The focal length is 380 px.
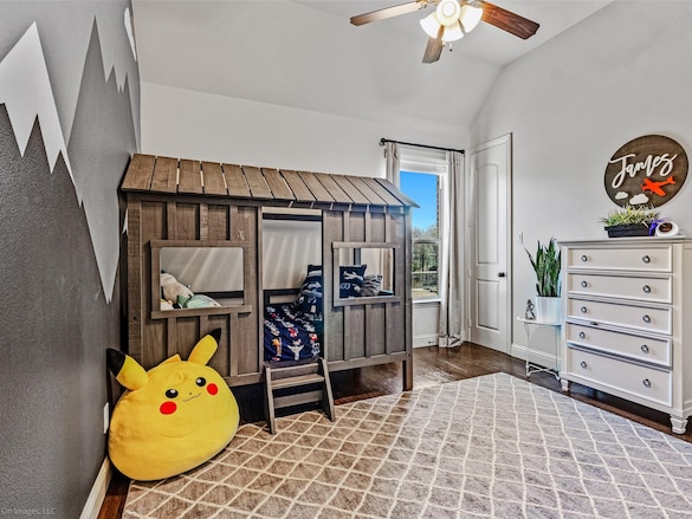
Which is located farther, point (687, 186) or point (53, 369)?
point (687, 186)

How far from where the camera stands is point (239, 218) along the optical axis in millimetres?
2548

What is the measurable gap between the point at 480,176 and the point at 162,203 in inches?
142

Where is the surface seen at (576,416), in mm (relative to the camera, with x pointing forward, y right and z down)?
(2568, 1574, 1073)

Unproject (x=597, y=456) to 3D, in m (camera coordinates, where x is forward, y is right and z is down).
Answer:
(2.07, 1.38, 1.08)

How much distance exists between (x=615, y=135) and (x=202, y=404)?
12.2ft

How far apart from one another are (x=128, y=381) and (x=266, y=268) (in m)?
2.12

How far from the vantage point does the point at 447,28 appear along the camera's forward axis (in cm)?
223

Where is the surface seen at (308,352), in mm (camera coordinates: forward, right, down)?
(2883, -284, 705)

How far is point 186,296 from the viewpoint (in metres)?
2.90

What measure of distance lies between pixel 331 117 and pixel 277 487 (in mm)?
3484

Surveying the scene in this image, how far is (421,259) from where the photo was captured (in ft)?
15.7

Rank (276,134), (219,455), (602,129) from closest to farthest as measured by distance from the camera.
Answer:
(219,455) → (602,129) → (276,134)

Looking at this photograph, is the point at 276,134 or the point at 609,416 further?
the point at 276,134

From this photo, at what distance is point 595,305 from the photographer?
2856 mm

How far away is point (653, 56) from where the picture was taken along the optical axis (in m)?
2.88

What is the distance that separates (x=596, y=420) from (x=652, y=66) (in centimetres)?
268

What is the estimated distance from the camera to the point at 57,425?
4.08ft

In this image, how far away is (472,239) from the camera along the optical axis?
15.4ft

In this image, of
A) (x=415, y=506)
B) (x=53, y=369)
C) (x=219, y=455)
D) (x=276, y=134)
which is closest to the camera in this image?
(x=53, y=369)

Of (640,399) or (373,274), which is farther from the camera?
(373,274)

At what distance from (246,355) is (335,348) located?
0.66m

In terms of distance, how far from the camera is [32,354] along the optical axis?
1.06 m
